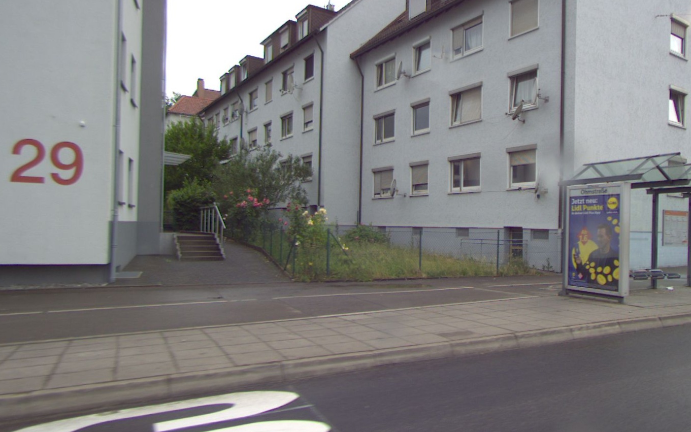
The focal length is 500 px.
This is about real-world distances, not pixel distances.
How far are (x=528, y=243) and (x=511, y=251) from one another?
5.16 ft

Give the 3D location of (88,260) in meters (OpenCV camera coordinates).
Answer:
(-5.74, 0.96, 11.96)

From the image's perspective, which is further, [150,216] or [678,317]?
[150,216]

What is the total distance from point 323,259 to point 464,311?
243 inches

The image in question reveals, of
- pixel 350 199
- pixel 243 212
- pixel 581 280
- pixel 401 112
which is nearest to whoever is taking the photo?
pixel 581 280

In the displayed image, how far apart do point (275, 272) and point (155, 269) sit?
3.04 meters

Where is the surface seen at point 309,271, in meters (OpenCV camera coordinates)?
(-0.89, 1.38, 13.00)

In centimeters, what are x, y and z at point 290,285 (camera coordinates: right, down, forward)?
(-121, 148, 1135)

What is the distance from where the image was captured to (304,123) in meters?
28.5

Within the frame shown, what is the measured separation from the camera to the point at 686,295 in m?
8.99

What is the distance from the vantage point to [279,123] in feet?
102

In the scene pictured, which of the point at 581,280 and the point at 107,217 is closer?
the point at 581,280

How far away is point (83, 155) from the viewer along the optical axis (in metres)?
11.6

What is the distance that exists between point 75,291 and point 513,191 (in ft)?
43.5

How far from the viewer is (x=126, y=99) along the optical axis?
14.7 m

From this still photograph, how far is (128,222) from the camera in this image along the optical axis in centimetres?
1564

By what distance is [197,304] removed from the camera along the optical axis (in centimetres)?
881

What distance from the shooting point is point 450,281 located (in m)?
12.3

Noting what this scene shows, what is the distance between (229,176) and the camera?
2836 centimetres

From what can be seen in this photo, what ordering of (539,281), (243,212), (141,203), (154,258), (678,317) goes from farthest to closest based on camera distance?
(243,212) > (141,203) > (154,258) > (539,281) > (678,317)

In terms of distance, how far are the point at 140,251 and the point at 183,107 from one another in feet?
138

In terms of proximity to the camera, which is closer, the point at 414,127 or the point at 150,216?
the point at 150,216

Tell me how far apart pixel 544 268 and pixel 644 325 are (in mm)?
8269
